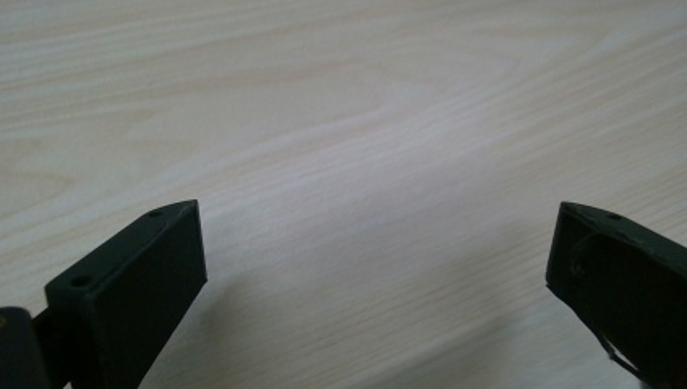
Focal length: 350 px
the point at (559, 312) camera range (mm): 120
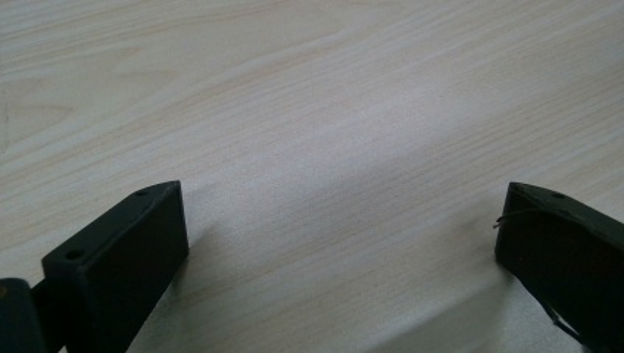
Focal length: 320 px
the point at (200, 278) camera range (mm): 106
